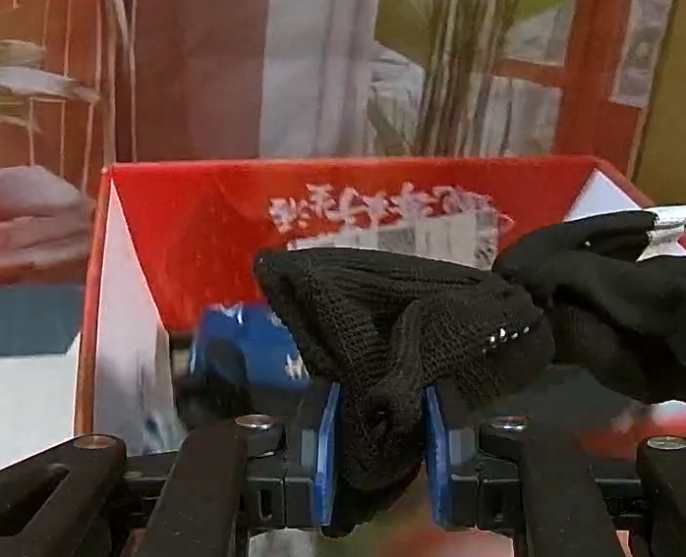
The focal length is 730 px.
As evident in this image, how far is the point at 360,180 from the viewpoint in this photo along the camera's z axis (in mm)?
399

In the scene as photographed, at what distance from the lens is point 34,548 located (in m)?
0.068

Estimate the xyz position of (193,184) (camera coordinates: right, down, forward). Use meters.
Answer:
(-0.079, -0.049, 0.380)

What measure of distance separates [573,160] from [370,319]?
0.317 m

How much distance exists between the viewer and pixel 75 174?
579 mm

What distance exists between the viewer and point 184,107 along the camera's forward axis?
0.572 m

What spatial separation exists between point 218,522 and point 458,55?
0.579 meters

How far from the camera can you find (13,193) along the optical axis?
571 mm

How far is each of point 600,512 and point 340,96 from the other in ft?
1.819

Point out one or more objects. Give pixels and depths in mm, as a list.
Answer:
- black glove (412, 329): 144 mm
- red box (156, 241): 393 mm

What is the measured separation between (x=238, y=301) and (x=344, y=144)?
249 mm

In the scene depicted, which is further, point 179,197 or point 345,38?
point 345,38

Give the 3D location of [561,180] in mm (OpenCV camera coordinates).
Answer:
(133, -59, 428)

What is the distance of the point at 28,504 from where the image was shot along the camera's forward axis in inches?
3.20

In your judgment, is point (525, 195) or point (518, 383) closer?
point (518, 383)

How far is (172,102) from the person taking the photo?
0.568m

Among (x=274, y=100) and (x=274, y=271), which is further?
(x=274, y=100)

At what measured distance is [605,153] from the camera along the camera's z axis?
2.264 feet
